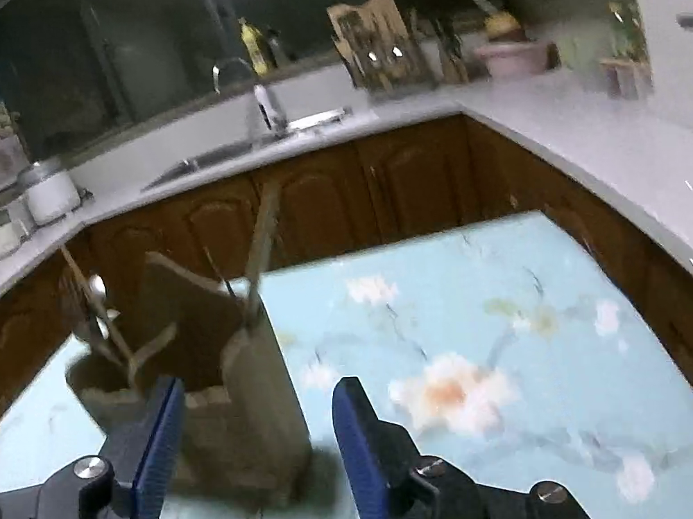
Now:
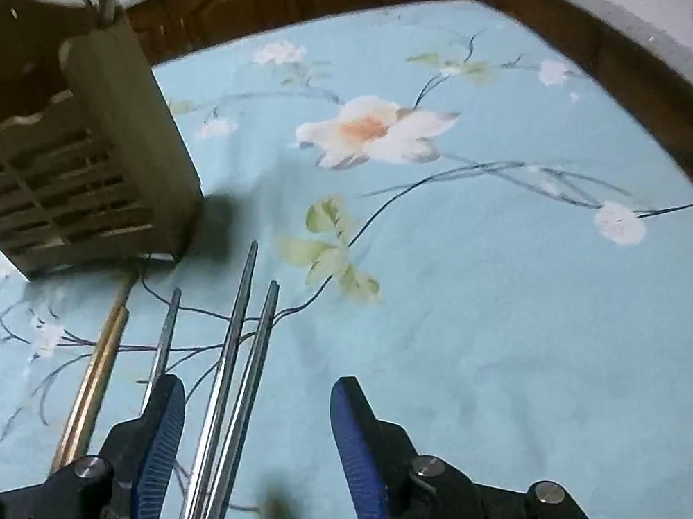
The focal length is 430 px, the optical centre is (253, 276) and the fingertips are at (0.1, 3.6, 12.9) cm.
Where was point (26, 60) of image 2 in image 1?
[169, 320]
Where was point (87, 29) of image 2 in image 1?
[236, 322]
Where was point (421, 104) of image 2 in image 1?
[495, 366]
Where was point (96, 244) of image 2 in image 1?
[220, 483]
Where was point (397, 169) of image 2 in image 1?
[471, 440]
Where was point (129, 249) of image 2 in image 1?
[248, 487]
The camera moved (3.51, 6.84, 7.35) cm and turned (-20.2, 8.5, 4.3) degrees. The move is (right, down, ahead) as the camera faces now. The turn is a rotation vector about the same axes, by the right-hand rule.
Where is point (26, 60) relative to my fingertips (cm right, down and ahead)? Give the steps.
Match in image 1: (169, 320)
Lens distortion: too large to triangulate
Depth by eye ≈ 22.0 cm
Right of the camera ≈ -14.5 cm
Down from the camera ≈ -13.8 cm
Offset = (right, down, depth) − fingertips = (-14.5, -13.8, 22.0) − (0.1, 3.6, 12.9) = (-14.6, -17.4, 9.1) cm
Would the fingertips close on that exact spot? no
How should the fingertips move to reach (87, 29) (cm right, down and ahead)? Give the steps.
Match in image 1: (236, 322)
Lens distortion: too large to triangulate
Depth by eye ≈ 20.2 cm
Right of the camera ≈ -9.5 cm
Down from the camera ≈ -14.1 cm
Offset = (right, down, depth) − fingertips = (-9.5, -14.1, 20.2) − (0.1, 3.6, 12.9) = (-9.6, -17.7, 7.3) cm
Would the fingertips close on that exact spot? no
